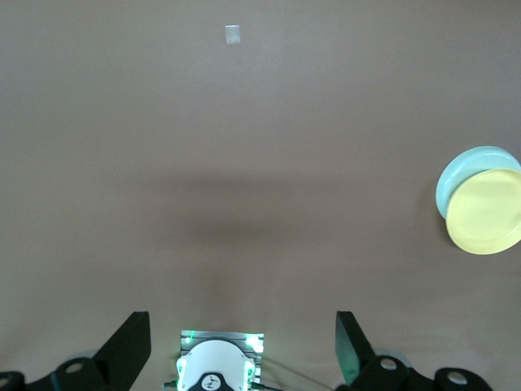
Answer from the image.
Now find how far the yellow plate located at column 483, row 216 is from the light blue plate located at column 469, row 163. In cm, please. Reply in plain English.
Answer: The Euclidean distance from the light blue plate located at column 469, row 163 to the yellow plate located at column 483, row 216 measures 12.3 cm.
